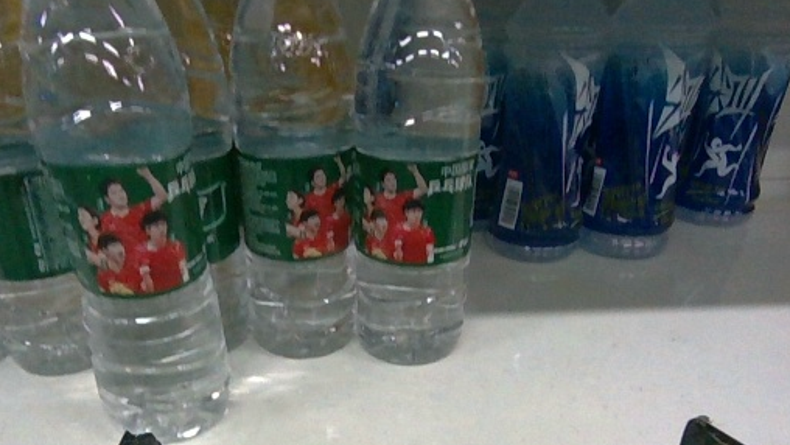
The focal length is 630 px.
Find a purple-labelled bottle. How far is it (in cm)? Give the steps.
Location: (664, 22)
Edge pixels: (604, 80), (697, 97)
Size in the image = √((697 - 604)² + (97 - 80)²) = 95 px
Actual size ≈ 6.7 cm
Distance from the camera = focal length · actual size / size in the image = 630 · 6.7 / 95 = 44.4 cm
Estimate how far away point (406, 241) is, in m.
0.317
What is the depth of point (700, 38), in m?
0.407
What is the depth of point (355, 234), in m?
0.328
